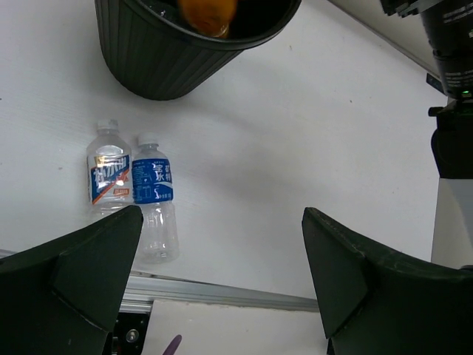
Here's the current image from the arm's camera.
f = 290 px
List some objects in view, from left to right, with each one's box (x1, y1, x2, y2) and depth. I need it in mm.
- clear plastic bottle: [86, 120, 133, 222]; 421 mm
- black trash can: [95, 0, 301, 101]; 336 mm
- clear plastic bottle: [132, 132, 179, 263]; 447 mm

